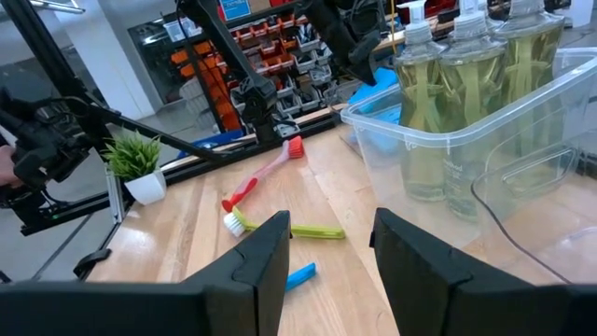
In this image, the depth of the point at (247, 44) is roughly 2.31 m.
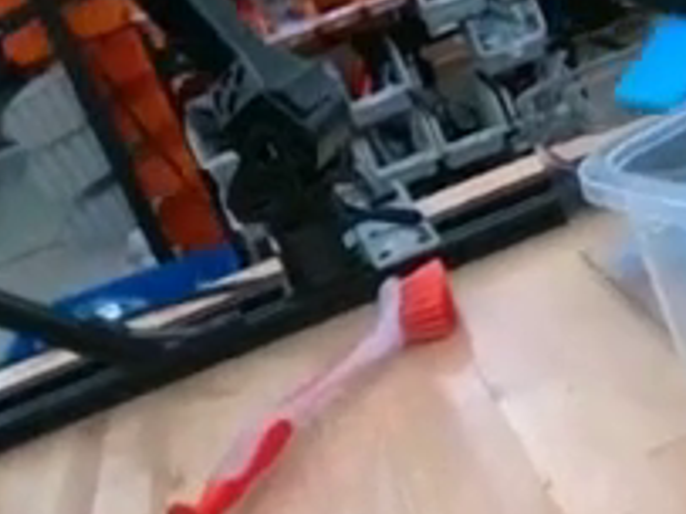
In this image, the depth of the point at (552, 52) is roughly 2.49 m.
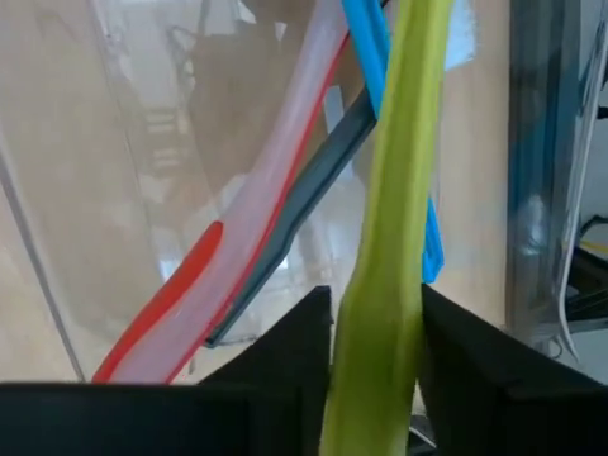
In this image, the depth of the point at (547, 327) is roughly 0.24 m.
